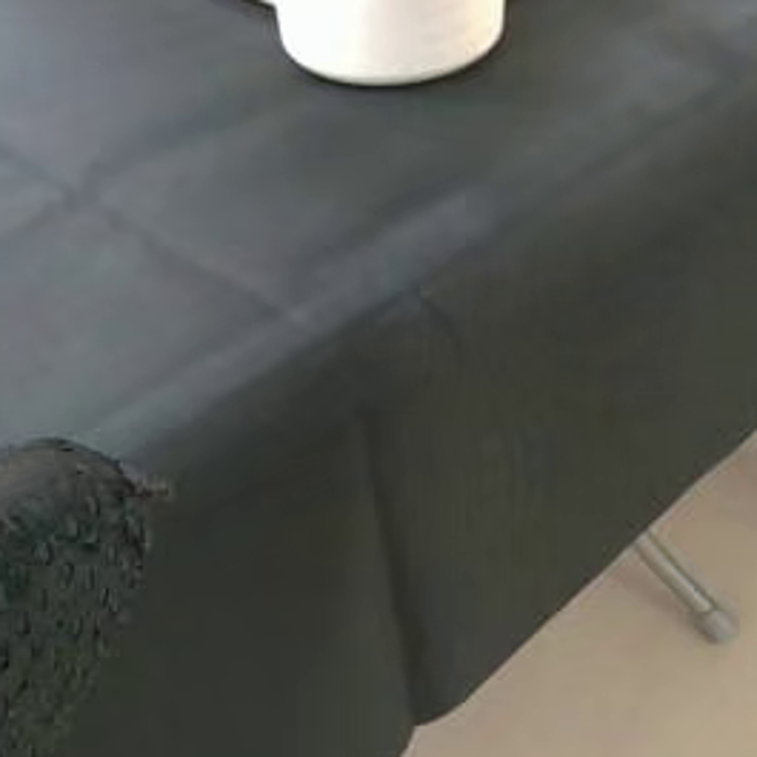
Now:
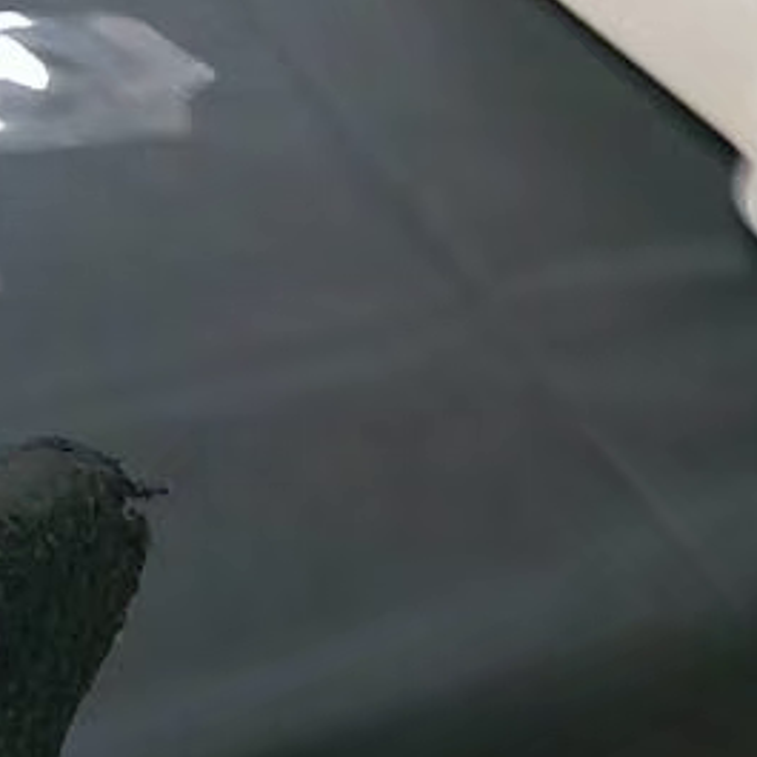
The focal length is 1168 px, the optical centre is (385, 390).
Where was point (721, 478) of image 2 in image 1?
[299, 246]
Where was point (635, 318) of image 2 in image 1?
[212, 159]
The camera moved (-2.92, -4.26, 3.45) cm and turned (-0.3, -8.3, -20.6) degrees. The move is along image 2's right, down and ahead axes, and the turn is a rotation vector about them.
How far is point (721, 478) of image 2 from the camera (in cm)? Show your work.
Match in image 1: (299, 246)
Lens distortion: small
With the camera's turn undone = (299, 246) rotated by (0.3, 8.3, 20.6) degrees = (522, 249)
Parallax in y = 249 - 478 = -229 px
Pixels from centre = 249 - 390 = -141 px
Depth = (focal length × move down - pixels from centre × move ahead) / parallax = (1168 × (-4.26) - (-141) × 3.45) / (-229) = (-4975.68 - (-486.45)) / (-229) = -4489.23 / (-229) = 19.6 cm
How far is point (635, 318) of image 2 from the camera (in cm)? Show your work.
Match in image 1: (212, 159)
Lens distortion: small
With the camera's turn undone = (212, 159) rotated by (0.3, 8.3, 20.6) degrees = (471, 138)
Parallax in y = 138 - 318 = -180 px
Pixels from centre = 138 - 390 = -252 px
Depth = (focal length × move down - pixels from centre × move ahead) / parallax = (1168 × (-4.26) - (-252) × 3.45) / (-180) = (-4975.68 - (-869.4)) / (-180) = -4106.28 / (-180) = 22.8 cm
